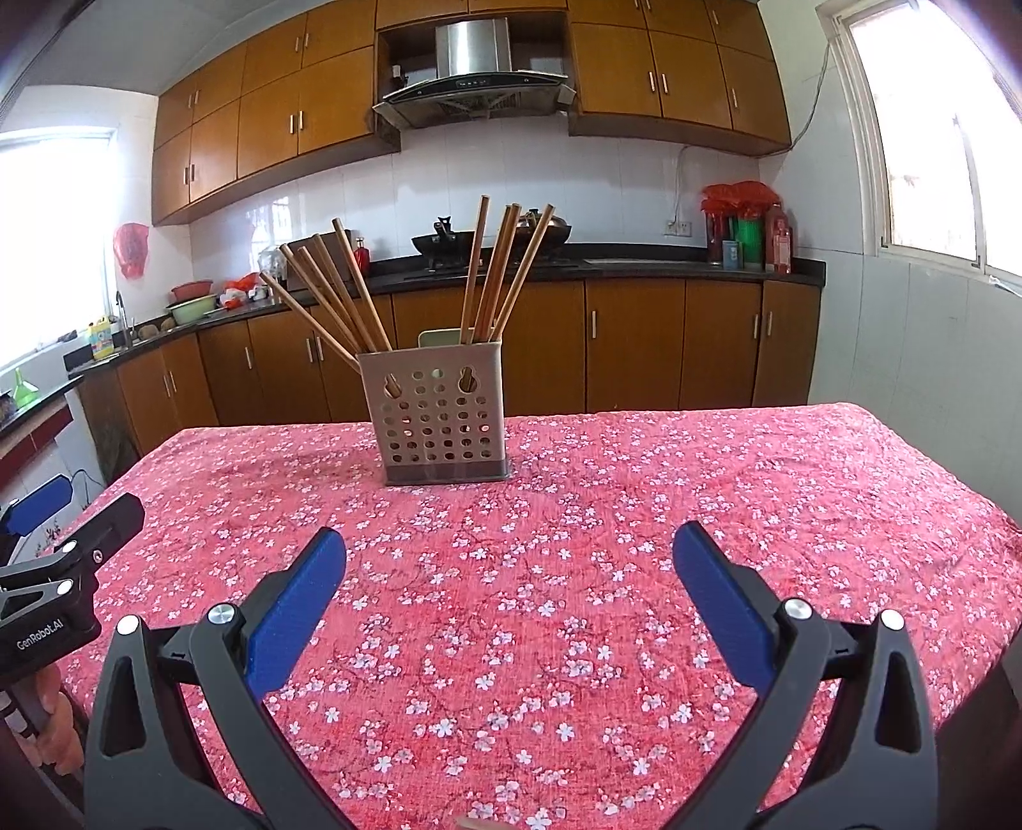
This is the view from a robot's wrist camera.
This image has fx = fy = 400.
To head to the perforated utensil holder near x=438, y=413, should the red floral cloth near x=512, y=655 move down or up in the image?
Up.
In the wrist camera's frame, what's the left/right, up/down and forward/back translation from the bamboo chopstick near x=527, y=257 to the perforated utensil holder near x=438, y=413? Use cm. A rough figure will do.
Left 8 centimeters / down 12 centimeters / forward 7 centimeters.
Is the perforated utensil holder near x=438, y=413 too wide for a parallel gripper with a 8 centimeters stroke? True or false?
True.
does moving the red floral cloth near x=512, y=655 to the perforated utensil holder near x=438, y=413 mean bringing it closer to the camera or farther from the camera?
Farther.
